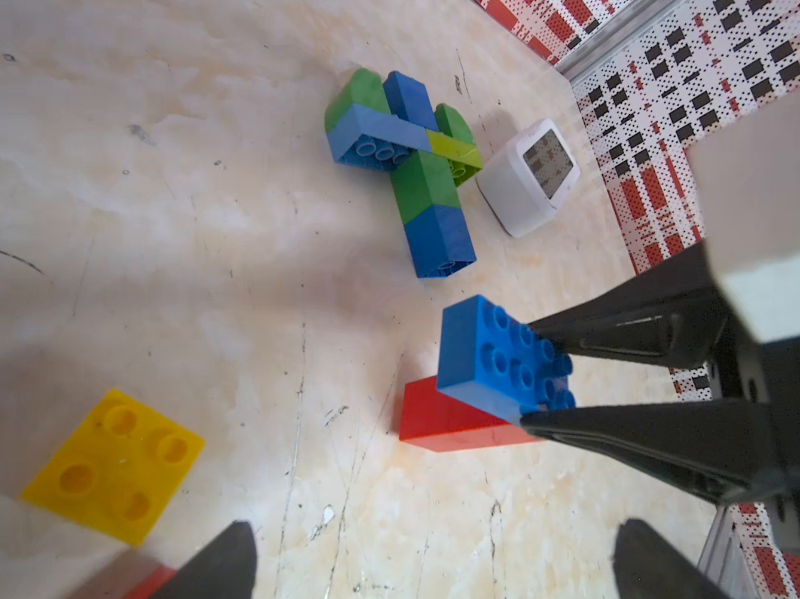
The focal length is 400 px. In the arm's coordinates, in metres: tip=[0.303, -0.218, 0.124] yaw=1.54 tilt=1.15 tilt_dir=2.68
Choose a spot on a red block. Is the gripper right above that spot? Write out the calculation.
Red block: at (442, 425)
Going straight down, the gripper lands at: (251, 551)
Error right in the image ≈ 0.068 m
Error up in the image ≈ 0.052 m
Image right, in the arm's axes = (cos(yaw), sin(yaw)) = (cos(1.54), sin(1.54)) = (0.031, 1.000)
Image up, in the arm's axes = (-sin(yaw), cos(yaw)) = (-1.000, 0.031)
Move = error right · image right + error up · image up = 0.068 · (0.031, 1.000) + 0.052 · (-1.000, 0.031) = (-0.050, 0.070) m
Target = tip + move = (0.303, -0.218) + (-0.050, 0.070) = (0.253, -0.148) m
Length of the move = √((-0.050)² + 0.070²) = 0.086 m
Lined up (within 0.02 m)? 0.086 ≥ 0.02, so no
